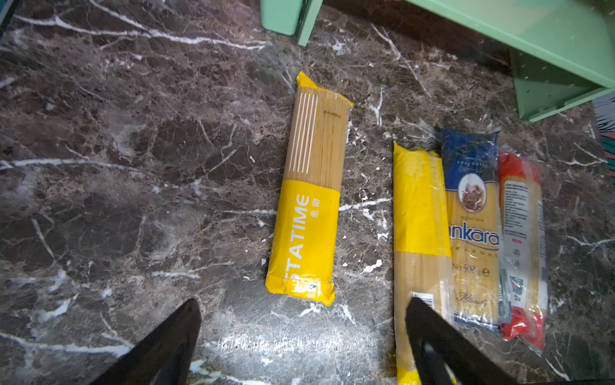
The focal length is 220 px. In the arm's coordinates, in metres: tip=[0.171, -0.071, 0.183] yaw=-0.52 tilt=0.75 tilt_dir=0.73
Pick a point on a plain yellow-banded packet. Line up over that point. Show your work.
Plain yellow-banded packet: pixel (299, 274)
Going straight down, the gripper lands at: (257, 266)
Gap right in the picture: about 0.042 m
Gap up in the picture: about -0.006 m
Picture right, in the arm's axes = (cos(yaw), sin(yaw)) = (cos(-0.52), sin(-0.52)) = (0.868, -0.497)
Picture up, in the arm's axes = (-sin(yaw), cos(yaw)) = (0.497, 0.868)
Move = gap right * picture right + gap up * picture up = 0.042 * (0.868, -0.497) + (-0.006) * (0.497, 0.868) = (0.033, -0.026) m
Target = tip + move = (0.171, -0.071) + (0.033, -0.026) = (0.204, -0.097) m
Length of the move = sqrt(0.033^2 + (-0.026)^2) = 0.042 m
Lined up to begin with (within 0.02 m)? 0.042 >= 0.02, so no
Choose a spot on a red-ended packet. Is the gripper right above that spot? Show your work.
Red-ended packet: pixel (524, 253)
Going straight down, the gripper lands at: (257, 266)
Gap right in the picture: about 0.409 m
Gap up in the picture: about 0.007 m
Picture right, in the arm's axes = (cos(yaw), sin(yaw)) = (cos(-0.52), sin(-0.52)) = (0.868, -0.497)
Picture up, in the arm's axes = (-sin(yaw), cos(yaw)) = (0.497, 0.868)
Move = gap right * picture right + gap up * picture up = 0.409 * (0.868, -0.497) + 0.007 * (0.497, 0.868) = (0.358, -0.197) m
Target = tip + move = (0.171, -0.071) + (0.358, -0.197) = (0.529, -0.268) m
Length of the move = sqrt(0.358^2 + (-0.197)^2) = 0.409 m
Lined up (within 0.02 m)? 0.409 >= 0.02, so no
